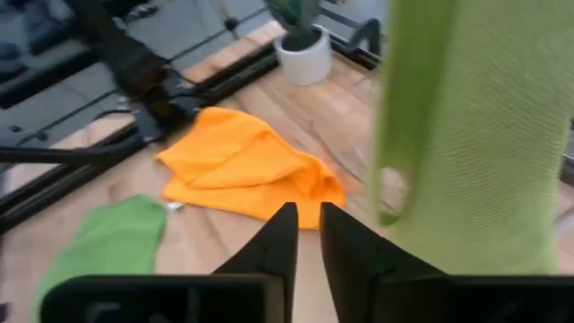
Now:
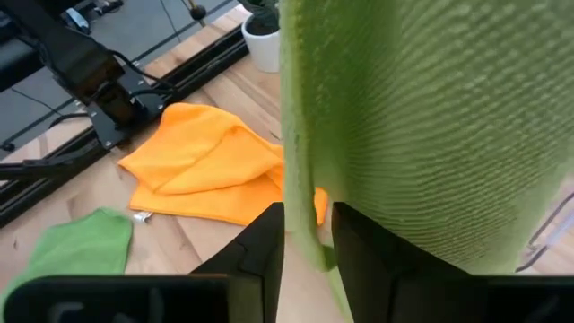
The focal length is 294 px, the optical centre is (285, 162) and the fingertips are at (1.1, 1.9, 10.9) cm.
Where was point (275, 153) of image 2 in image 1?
[300, 158]
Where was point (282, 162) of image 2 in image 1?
[305, 167]
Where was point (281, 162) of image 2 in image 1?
[304, 167]
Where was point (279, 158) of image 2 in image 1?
[303, 163]
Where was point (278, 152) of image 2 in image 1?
[303, 158]
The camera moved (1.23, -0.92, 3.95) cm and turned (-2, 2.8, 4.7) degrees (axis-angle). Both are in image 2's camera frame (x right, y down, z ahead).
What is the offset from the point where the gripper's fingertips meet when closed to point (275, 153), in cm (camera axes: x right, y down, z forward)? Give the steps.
In image 1: (300, 158)
Lens distortion: small
Without the rotation = (300, 158) rotated by (2, -2.8, -4.7) degrees = (285, 147)
Shift in x = 285 - 275 = 10 px
Pixels from centre = 285 - 285 = 0 px
Depth = (focal length * move right - pixels from centre * move ahead) / shift = (294 * 1.23 - 0 * 3.95) / 10 = (361.62 - 0) / 10 = 361.62 / 10 = 36.2 cm
Right of the camera = (x - centre x) * depth / focal length = (275 - 285) * 36.2 / 294 = -1.2 cm
Down from the camera = (y - centre y) * depth / focal length = (153 - 162) * 36.2 / 294 = -1.1 cm
From the fingertips = (right, down, depth) - fingertips = (-1.2, -1.1, 36.2) - (1.1, 1.9, 10.9) = (-2.3, -3.0, 25.3) cm
Between the fingers? no
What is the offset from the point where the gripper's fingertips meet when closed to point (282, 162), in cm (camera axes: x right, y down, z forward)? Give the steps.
In image 1: (305, 167)
Lens distortion: small
Without the rotation = (305, 167) rotated by (2, -2.8, -4.7) degrees = (291, 156)
Shift in x = 291 - 282 = 9 px, too small to triangulate
Depth by eye ≈ 35.6 cm
Right of the camera = (x - centre x) * depth / focal length = (282 - 285) * 35.6 / 294 = -0.4 cm
Down from the camera = (y - centre y) * depth / focal length = (162 - 162) * 35.6 / 294 = 0.0 cm
From the fingertips = (right, down, depth) - fingertips = (-0.4, 0.0, 35.6) - (1.1, 1.9, 10.9) = (-1.5, -1.9, 24.7) cm
Between the fingers? no
